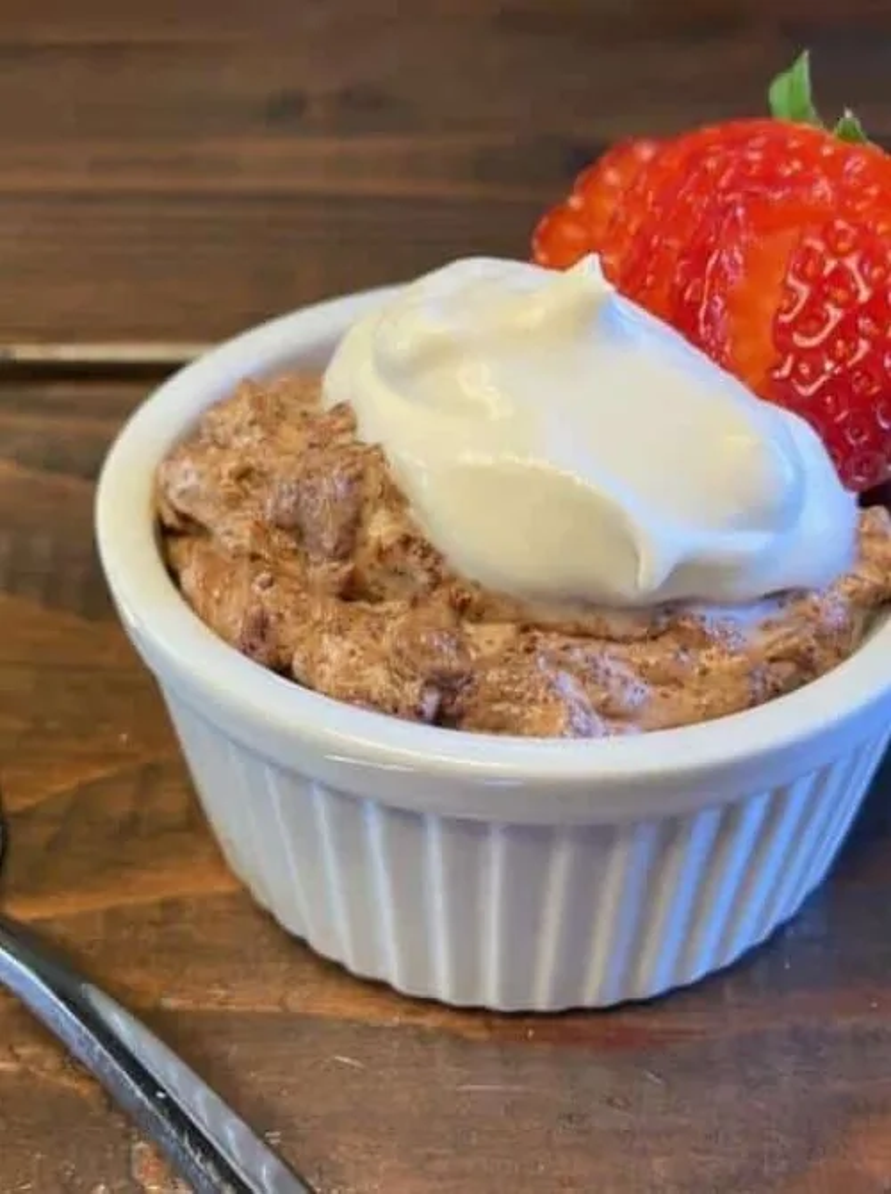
the cream swirl z distance from camera	0.306 m
camera range to the surface at 193,637	0.312 m
the red fruit at 590,205 observed depth	0.351 m
distance camera to the green strawberry leaf at 804,106	0.349 m
sensor-to-surface at 768,952 distance	0.333 m
viewer distance to the surface at 754,188	0.327 m
depth at the surface at 733,291	0.326 m
